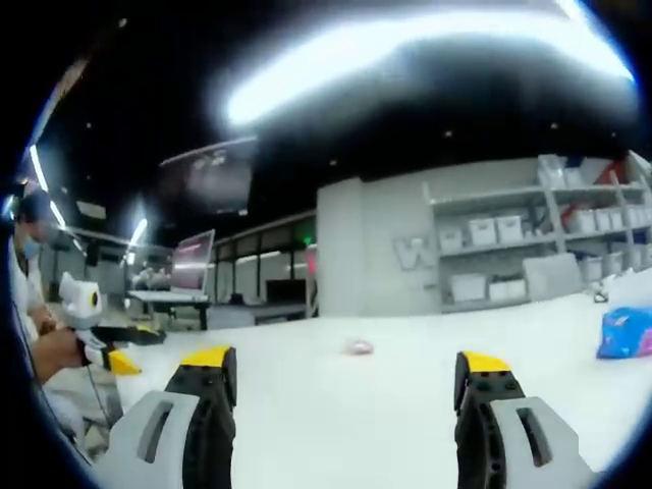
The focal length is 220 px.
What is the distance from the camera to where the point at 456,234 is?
213.7 cm

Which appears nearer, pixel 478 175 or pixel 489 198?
pixel 489 198

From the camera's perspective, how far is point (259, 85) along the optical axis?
4.121ft

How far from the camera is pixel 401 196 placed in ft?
9.97

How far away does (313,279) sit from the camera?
9.822ft

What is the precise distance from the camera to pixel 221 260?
15.113 ft

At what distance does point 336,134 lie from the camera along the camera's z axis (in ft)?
8.24

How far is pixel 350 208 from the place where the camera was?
3.06m

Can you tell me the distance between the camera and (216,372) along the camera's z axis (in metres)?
0.07

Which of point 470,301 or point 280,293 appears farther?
point 280,293

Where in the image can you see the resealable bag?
(623, 333)

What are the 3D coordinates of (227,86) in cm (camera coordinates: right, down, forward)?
(-113.4, -167.8, 144.7)

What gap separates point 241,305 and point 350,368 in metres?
2.25

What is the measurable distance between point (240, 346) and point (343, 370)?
0.32 metres

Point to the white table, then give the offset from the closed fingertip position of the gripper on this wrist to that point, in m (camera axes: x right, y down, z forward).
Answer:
(358, 406), offset (0.011, 0.140, 0.094)

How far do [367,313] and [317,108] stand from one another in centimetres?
268.9

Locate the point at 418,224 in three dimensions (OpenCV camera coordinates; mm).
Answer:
(1086, -393, 2860)

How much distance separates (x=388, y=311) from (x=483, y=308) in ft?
4.17

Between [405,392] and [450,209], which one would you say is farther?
[450,209]
